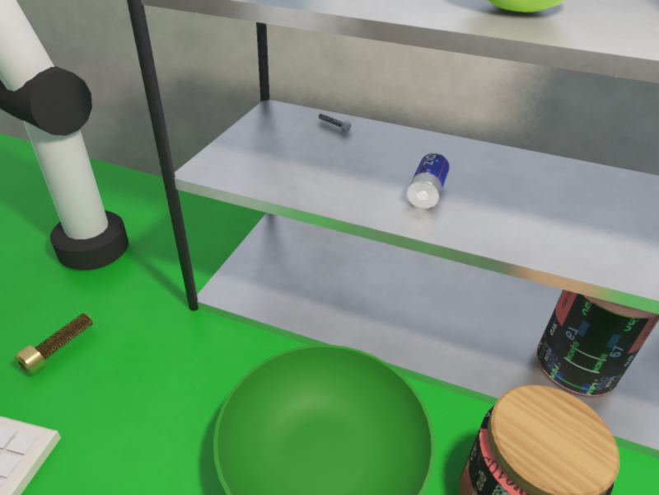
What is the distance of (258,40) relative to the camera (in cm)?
53.2

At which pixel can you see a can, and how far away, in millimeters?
(591, 342), 420 millimeters

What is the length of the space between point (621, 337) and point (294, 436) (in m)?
0.278

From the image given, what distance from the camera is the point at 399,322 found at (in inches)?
20.51

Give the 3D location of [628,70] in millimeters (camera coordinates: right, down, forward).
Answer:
(159, -94, 269)

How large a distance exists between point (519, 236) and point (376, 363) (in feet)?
0.525

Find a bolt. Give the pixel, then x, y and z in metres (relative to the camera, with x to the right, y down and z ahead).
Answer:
[46, 349], at (-0.264, 0.095, 0.473)

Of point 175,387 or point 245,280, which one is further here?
point 245,280

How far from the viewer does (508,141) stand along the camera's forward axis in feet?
2.544

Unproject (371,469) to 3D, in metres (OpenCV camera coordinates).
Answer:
(0.033, 0.178, 0.406)

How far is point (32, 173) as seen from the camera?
739 millimetres

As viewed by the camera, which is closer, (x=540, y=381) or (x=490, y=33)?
(x=490, y=33)

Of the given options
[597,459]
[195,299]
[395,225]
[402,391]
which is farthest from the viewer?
[195,299]

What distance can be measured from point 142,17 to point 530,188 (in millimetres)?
339

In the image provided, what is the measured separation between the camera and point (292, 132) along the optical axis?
51.5 centimetres

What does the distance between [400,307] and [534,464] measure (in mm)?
242

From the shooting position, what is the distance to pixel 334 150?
488 millimetres

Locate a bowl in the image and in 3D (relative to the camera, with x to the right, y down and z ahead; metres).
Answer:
(324,427), at (-0.005, 0.154, 0.434)

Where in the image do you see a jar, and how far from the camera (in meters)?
[540,447], 0.321 meters

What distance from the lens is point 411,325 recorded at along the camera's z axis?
1.703 feet

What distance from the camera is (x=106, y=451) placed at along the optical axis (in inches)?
16.36
